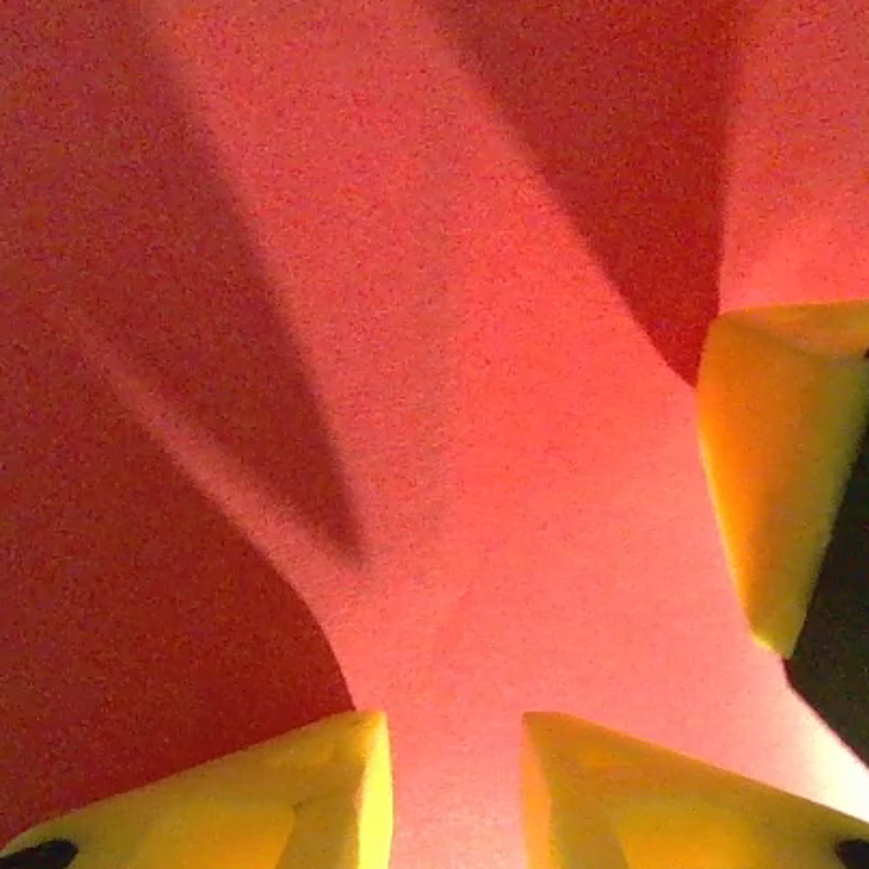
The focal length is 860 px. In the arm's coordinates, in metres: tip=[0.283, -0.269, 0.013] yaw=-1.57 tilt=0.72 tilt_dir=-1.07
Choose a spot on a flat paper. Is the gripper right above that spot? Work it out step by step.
Flat paper: at (182, 242)
Spot straight below the gripper: (432, 740)
Error right in the picture: about -0.025 m
Error up in the picture: about 0.054 m
Picture right, in the arm's axes = (cos(yaw), sin(yaw)) = (cos(-1.57), sin(-1.57)) = (0.001, -1.000)
Picture up, in the arm's axes = (-sin(yaw), cos(yaw)) = (1.000, 0.001)
Move = error right * picture right + error up * picture up = -0.025 * (0.001, -1.000) + 0.054 * (1.000, 0.001) = (0.054, 0.025) m
Goal = tip + move = (0.283, -0.269) + (0.054, 0.025) = (0.337, -0.244) m
Distance to move = sqrt(0.054^2 + 0.025^2) = 0.060 m
Lined up (within 0.02 m)? 0.060 >= 0.02, so no
